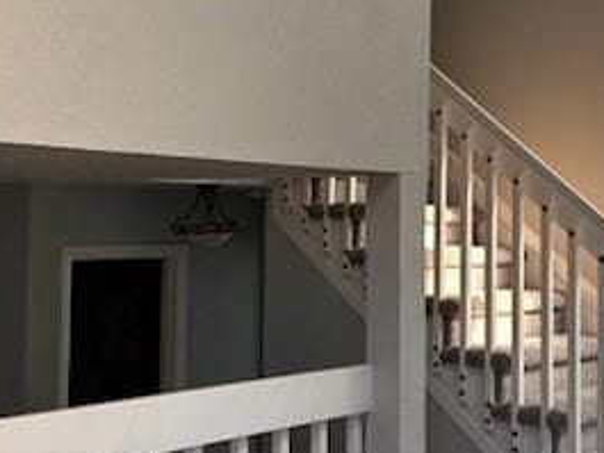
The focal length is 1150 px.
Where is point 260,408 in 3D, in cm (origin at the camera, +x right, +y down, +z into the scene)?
(-10, 43, 275)

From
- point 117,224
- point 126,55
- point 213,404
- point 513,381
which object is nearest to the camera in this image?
point 126,55

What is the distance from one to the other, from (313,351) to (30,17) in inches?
125

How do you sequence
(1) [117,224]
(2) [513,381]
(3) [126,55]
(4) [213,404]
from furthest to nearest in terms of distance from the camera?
(1) [117,224], (2) [513,381], (4) [213,404], (3) [126,55]

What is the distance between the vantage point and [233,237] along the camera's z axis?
620 centimetres

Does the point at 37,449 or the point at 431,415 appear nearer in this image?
the point at 37,449

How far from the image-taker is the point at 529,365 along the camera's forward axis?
4195 millimetres

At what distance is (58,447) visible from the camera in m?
2.26

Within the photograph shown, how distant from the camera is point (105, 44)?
2113mm

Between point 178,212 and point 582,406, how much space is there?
8.57ft

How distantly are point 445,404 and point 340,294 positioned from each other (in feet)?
2.68

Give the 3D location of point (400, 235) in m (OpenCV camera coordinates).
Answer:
(0.26, 0.02, 3.03)

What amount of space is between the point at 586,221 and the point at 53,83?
2.24 meters

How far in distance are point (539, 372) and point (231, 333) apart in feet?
7.87

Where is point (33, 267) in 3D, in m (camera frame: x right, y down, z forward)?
(-1.30, 0.20, 5.56)

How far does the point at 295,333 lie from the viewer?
4994 mm

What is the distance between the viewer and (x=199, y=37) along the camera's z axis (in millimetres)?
2324

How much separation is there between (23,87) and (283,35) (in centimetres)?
76

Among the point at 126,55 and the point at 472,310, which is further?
the point at 472,310

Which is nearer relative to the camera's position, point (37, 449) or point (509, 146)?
point (37, 449)

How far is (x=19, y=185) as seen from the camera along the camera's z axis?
18.0 feet

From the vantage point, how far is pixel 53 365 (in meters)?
5.71

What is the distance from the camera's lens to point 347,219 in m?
4.59
